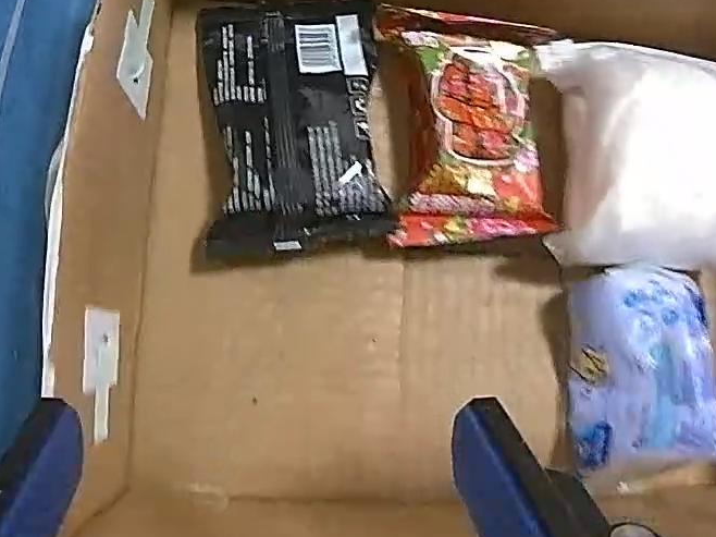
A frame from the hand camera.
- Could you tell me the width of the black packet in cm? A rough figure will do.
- My estimate is 7 centimeters.
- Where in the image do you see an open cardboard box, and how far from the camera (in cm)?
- (293,361), 30 centimeters
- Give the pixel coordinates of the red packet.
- (472,132)
